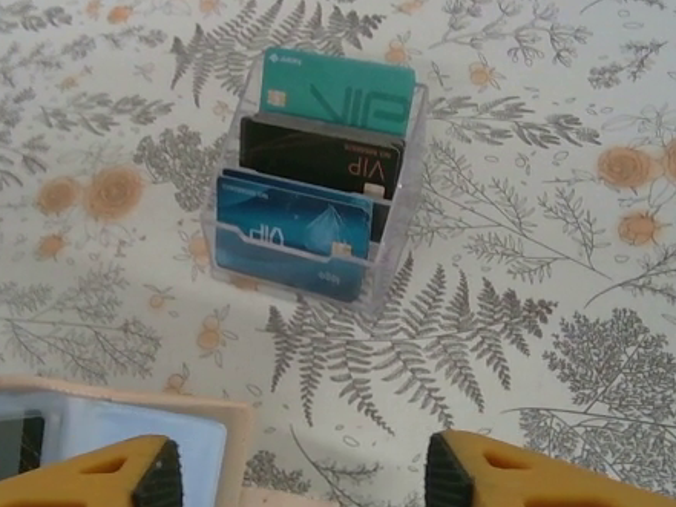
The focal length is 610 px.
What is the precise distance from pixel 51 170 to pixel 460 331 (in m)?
0.30

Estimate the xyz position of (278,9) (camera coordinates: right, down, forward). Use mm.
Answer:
(-45, -181, 442)

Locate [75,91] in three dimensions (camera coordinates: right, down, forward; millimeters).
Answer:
(-197, -122, 439)

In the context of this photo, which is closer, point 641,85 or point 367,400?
point 367,400

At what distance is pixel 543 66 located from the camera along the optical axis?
0.39 metres

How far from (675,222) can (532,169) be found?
0.264 ft

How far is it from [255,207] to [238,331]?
0.07 meters

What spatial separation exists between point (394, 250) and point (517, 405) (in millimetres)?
103

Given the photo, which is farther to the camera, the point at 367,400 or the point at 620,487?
the point at 367,400

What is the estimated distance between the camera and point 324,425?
322mm

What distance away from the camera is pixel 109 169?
40.6 centimetres

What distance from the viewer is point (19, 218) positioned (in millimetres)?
401

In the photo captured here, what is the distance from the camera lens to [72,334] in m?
0.36

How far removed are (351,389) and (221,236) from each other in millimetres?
111

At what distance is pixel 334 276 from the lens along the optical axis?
12.93 inches

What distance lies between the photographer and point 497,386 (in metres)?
0.32

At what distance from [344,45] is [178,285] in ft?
0.66

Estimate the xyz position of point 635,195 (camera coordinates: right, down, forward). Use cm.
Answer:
(16.8, -3.3, 35.0)

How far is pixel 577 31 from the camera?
1.309 ft

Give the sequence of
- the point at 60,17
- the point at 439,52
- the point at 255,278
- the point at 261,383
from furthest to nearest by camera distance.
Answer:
the point at 60,17, the point at 439,52, the point at 255,278, the point at 261,383

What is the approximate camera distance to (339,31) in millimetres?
426

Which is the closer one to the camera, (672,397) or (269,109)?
(672,397)

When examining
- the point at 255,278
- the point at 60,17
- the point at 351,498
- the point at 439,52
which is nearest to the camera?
the point at 351,498
